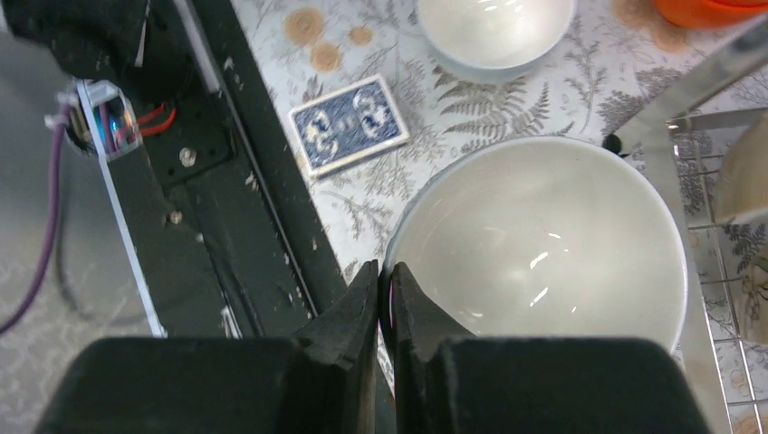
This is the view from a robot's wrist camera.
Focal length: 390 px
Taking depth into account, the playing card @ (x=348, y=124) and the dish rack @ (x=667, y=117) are 23 cm apart.
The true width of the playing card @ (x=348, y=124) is 8 cm.
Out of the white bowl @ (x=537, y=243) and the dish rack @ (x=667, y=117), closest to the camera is the white bowl.
